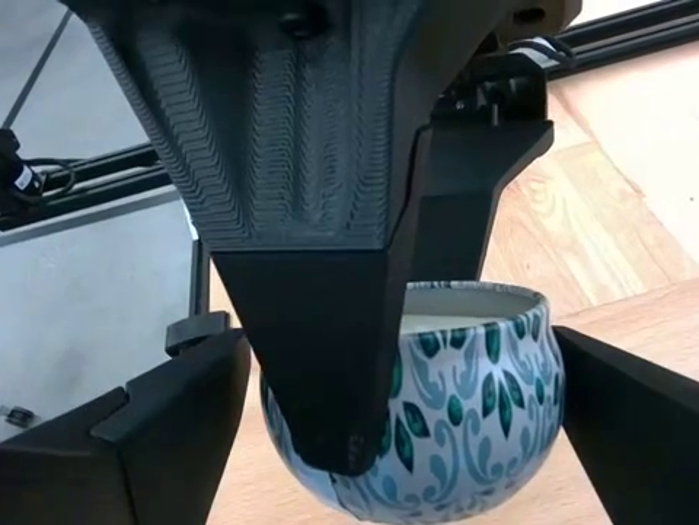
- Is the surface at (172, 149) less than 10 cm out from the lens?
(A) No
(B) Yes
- (B) Yes
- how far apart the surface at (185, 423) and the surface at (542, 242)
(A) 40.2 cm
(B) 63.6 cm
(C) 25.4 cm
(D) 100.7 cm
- (A) 40.2 cm
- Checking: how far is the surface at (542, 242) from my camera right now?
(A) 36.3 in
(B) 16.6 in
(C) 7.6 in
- (B) 16.6 in
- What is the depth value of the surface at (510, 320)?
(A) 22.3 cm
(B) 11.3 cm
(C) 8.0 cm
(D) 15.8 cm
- (C) 8.0 cm
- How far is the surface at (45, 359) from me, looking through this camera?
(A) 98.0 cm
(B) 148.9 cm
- (B) 148.9 cm
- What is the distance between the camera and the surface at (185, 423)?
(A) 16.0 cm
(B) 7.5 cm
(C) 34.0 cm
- (B) 7.5 cm
